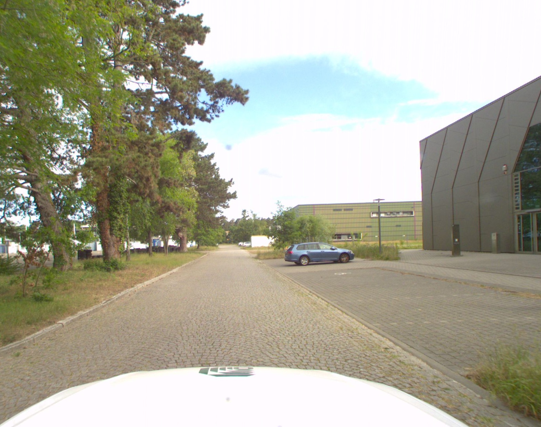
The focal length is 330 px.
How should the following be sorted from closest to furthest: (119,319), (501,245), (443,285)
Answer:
(119,319) < (443,285) < (501,245)

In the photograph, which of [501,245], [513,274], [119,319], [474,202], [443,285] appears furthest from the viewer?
[474,202]

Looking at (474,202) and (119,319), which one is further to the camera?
(474,202)

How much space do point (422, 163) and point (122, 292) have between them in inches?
1190

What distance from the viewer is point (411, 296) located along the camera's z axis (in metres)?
9.58

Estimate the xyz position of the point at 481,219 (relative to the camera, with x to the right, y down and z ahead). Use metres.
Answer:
(14.41, 0.53, 25.80)

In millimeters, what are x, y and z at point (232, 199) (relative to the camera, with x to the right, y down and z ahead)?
(-5431, -1833, 44976)

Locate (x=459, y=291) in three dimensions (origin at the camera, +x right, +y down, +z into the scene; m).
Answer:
(5.24, 2.23, 10.23)

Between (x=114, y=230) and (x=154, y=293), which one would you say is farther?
(x=114, y=230)

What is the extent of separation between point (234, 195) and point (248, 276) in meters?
32.1

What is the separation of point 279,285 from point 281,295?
231cm

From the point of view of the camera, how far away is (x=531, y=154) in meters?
46.6

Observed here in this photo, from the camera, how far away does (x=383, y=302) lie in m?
8.84

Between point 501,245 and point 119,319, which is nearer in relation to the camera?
point 119,319

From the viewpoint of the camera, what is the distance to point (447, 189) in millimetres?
29680

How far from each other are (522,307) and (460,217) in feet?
72.0

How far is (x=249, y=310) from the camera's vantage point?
289 inches

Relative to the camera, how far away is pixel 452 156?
29.0 meters

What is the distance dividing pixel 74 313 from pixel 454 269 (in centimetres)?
1527

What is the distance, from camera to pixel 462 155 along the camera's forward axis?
2783cm

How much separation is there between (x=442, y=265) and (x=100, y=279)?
629 inches

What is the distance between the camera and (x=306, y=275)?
1600 centimetres

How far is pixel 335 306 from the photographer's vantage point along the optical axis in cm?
858
